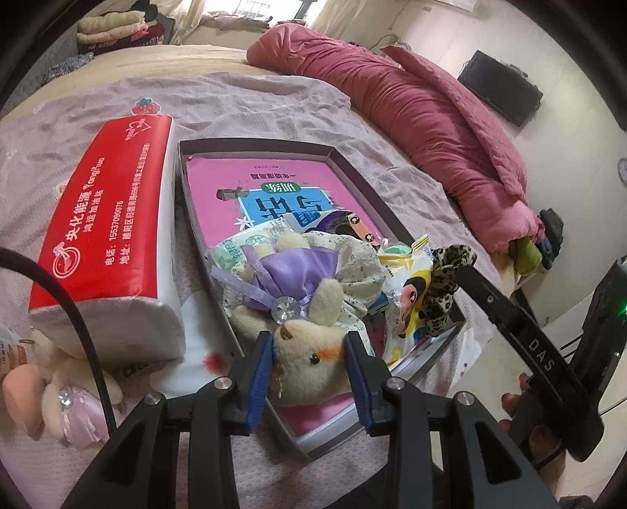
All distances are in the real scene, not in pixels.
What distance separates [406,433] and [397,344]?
13.6 cm

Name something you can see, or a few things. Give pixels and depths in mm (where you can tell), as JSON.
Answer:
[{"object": "shallow dark box", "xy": [254, 147], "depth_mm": 265}, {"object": "cream plush toy", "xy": [305, 354], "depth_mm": 111}, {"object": "scrunchie", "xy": [443, 286], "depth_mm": 192}, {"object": "peach sponge", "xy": [19, 391]}]

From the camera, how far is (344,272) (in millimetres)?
150

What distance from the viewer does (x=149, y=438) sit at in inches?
1.75

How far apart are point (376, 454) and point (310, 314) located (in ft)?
0.428

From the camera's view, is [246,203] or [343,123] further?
[343,123]

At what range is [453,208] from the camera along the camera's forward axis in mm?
497

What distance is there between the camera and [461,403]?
0.060 m

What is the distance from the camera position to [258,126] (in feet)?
1.126

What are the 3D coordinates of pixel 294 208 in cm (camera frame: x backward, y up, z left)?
(-25.2, 7.0, 1.7)

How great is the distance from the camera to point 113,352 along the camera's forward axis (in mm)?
91

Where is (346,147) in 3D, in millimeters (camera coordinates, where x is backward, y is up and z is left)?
(-395, 232, -66)

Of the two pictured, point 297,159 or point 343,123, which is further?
point 343,123

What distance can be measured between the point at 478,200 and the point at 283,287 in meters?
0.527

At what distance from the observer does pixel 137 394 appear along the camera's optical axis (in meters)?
0.107

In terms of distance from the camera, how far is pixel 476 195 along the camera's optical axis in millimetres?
432

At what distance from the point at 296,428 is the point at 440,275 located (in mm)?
167

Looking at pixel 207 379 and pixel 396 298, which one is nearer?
pixel 207 379
